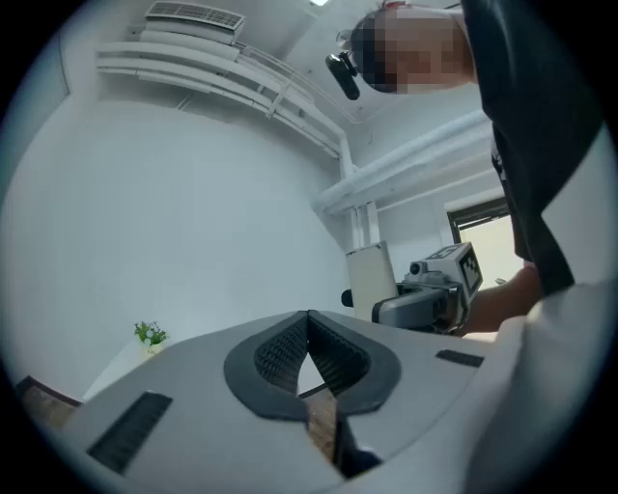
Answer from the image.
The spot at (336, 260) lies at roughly 64.9 inches from the camera.
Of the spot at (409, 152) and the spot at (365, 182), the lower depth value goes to the spot at (409, 152).
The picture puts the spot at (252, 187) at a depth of 45.7 inches.
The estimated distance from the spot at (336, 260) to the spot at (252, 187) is 45.3 inches.
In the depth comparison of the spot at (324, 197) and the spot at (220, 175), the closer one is the spot at (220, 175).
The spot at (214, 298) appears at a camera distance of 33.0 inches.
